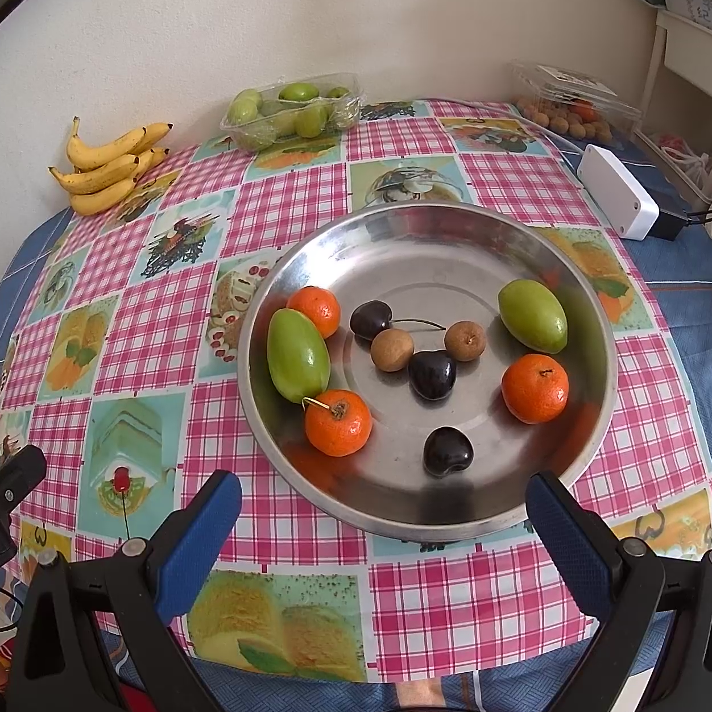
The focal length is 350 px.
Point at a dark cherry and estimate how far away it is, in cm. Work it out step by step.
Position in the image: (445, 451)
Endpoints: (422, 459), (470, 442)
Apparent size = √((470 - 422)² + (459 - 442)²) = 51 px
Physical size ≈ 2.8 cm
Distance from the camera = focal length · physical size / apparent size = 350 · 2.8 / 51 = 19.2 cm
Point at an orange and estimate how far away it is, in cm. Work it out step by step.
Position in the image: (338, 422)
Endpoints: (304, 423), (372, 423)
Apparent size = 372 - 304 = 68 px
Physical size ≈ 3.8 cm
Distance from the camera = focal length · physical size / apparent size = 350 · 3.8 / 68 = 19.6 cm
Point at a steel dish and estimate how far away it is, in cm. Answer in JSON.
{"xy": [439, 234], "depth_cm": 26.1}
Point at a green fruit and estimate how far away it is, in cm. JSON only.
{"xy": [297, 353], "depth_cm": 19.4}
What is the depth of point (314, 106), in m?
0.335
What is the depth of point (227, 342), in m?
0.251
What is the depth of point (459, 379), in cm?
22.2
